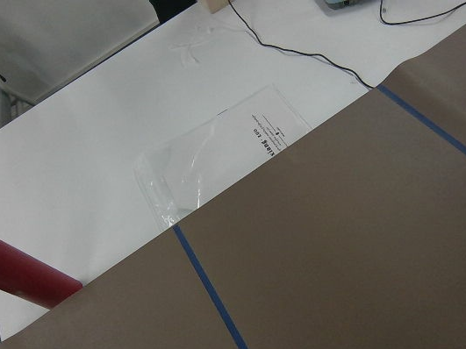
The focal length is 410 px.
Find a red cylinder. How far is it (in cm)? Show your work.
Position in the image: (25, 276)
Opposite edges: (22, 297), (40, 262)
Apparent size = sqrt((40 - 22)^2 + (297 - 262)^2) = 39 px
True size: about 5.9 cm
Depth = focal length * true size / apparent size = 410 * 5.9 / 39 = 62.0 cm
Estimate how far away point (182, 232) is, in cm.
62.6
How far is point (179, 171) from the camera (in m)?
0.83
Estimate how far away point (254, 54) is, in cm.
95.0
